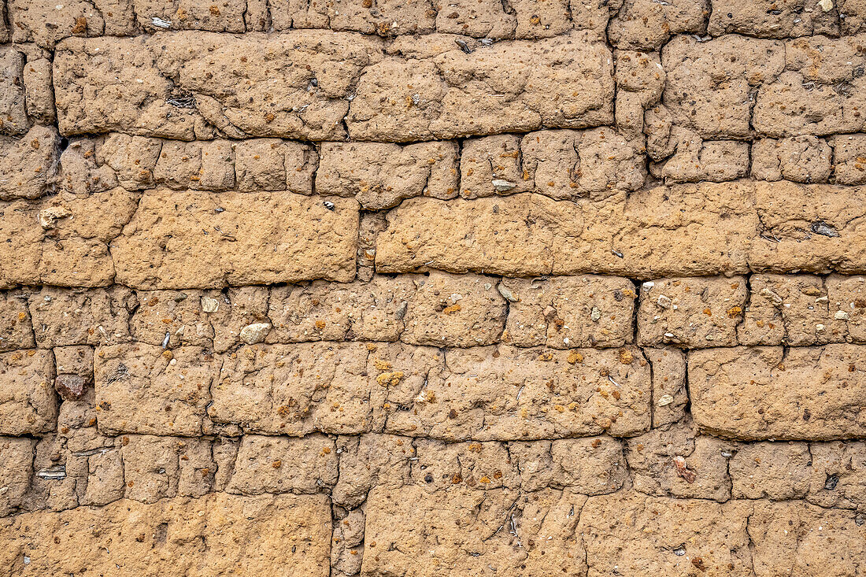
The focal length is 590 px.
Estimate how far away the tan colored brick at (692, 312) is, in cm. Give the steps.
Endpoints: (637, 314), (742, 311)
Actual span ≈ 35.9 cm
Apparent span = √((742 - 637)² + (314 - 311)²) = 105 px
Distance = focal length × actual span / apparent span = 590 × 35.9 / 105 = 201.7 cm
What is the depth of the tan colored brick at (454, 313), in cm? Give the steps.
Endpoints: (407, 310), (507, 310)
Actual span ≈ 34.8 cm
Apparent span = 507 - 407 = 100 px
Distance = focal length × actual span / apparent span = 590 × 34.8 / 100 = 205.3 cm
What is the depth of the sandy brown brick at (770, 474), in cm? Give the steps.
Endpoints: (729, 469), (811, 469)
Actual span ≈ 27.6 cm
Apparent span = 811 - 729 = 82 px
Distance = focal length × actual span / apparent span = 590 × 27.6 / 82 = 198.6 cm
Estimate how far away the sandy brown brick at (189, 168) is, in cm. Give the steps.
Endpoints: (155, 165), (234, 165)
Actual span ≈ 27.9 cm
Apparent span = 234 - 155 = 79 px
Distance = focal length × actual span / apparent span = 590 × 27.9 / 79 = 208.4 cm
